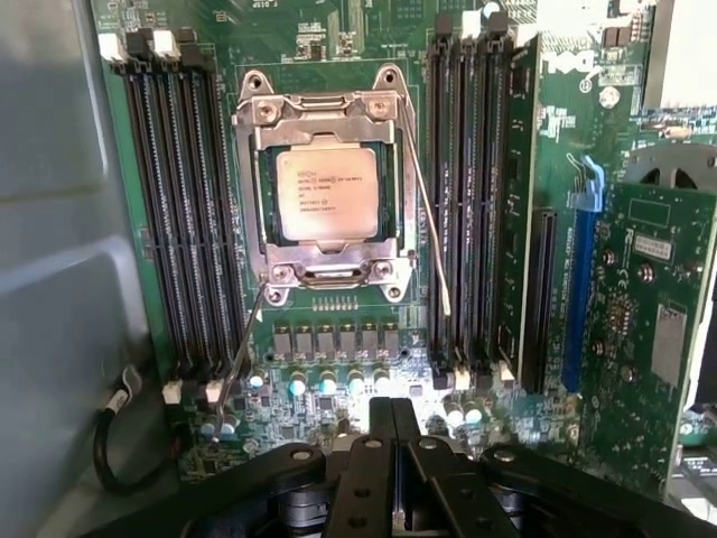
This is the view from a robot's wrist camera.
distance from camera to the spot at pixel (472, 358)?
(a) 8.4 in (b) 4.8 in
a
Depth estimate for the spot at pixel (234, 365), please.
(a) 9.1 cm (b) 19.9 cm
b
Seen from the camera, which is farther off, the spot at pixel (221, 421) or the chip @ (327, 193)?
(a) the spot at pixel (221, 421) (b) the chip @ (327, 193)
a
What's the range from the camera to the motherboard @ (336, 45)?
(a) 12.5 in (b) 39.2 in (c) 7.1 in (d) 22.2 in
c
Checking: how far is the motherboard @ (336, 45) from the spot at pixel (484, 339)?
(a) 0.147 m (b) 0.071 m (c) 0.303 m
a
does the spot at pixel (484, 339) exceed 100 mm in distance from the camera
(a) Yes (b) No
a
